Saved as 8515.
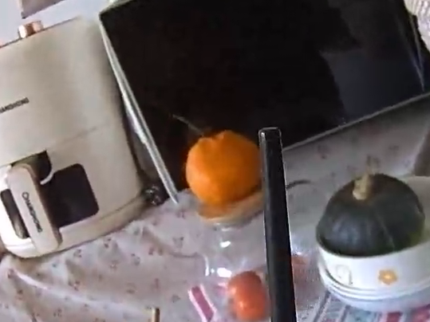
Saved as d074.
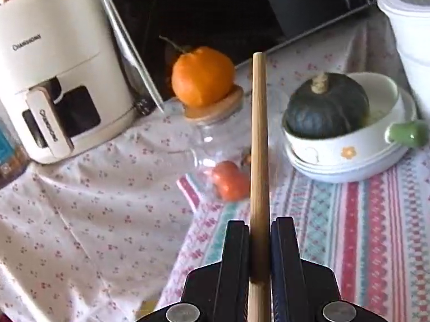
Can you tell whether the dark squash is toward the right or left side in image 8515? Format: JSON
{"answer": "right"}
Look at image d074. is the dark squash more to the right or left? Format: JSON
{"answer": "right"}
